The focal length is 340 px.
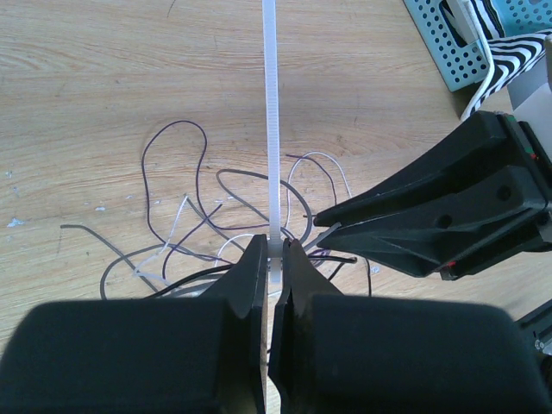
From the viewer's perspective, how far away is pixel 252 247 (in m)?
0.127

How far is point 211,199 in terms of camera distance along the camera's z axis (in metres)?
0.370

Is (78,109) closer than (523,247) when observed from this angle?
No

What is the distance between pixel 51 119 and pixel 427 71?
0.550 m

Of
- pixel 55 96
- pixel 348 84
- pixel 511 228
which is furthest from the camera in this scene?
pixel 348 84

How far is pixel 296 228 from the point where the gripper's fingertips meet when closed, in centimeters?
26.4

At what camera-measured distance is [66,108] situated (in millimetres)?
319

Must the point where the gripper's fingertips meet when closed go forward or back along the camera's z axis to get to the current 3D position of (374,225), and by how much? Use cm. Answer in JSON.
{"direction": "forward", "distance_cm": 6.3}

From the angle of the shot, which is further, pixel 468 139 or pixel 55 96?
pixel 55 96

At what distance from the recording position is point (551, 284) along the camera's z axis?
0.642 meters

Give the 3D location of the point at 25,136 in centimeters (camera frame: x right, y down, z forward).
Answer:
(-22.6, -6.4, 30.1)

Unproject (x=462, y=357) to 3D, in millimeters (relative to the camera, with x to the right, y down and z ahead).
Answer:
(17, 14, 30)

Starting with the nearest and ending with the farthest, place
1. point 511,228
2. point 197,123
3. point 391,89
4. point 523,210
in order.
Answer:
point 523,210 → point 511,228 → point 197,123 → point 391,89

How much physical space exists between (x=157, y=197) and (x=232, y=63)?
0.612 ft

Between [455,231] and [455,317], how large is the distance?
0.185 meters

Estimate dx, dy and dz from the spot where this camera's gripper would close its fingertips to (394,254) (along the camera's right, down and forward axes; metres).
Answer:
(0.091, 0.016, 0.090)

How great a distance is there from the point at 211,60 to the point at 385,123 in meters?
0.267

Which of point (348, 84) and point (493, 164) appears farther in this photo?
point (348, 84)

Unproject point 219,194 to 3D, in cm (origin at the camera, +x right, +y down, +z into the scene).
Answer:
(-6.3, -1.5, 37.5)

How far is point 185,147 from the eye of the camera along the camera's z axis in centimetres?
36.5

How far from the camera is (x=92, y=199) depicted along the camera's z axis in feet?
1.043

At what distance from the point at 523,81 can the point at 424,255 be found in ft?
2.285

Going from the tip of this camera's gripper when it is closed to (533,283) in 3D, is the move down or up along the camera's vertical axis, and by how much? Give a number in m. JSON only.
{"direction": "down", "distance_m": 0.122}

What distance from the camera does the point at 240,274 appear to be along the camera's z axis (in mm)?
98

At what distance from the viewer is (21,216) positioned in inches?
11.46

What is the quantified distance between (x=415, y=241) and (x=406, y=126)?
1.180 ft

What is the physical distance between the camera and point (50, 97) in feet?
1.030
